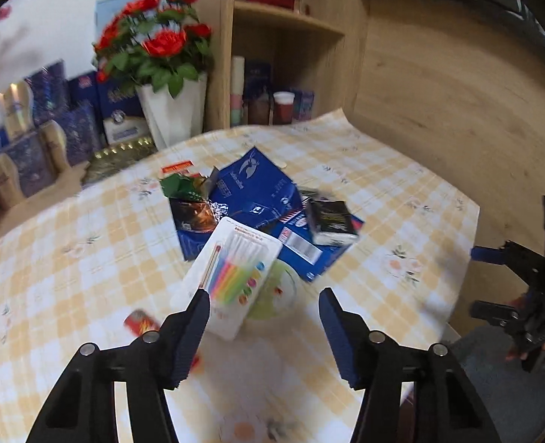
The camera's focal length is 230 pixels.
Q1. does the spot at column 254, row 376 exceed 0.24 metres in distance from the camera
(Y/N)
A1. N

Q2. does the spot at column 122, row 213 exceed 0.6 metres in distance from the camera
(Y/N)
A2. N

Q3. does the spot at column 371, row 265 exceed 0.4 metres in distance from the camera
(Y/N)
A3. N

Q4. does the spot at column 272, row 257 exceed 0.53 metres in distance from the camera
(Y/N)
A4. N

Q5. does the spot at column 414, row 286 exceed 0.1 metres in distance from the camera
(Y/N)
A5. Y

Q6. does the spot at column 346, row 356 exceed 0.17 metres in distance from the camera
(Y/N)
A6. N

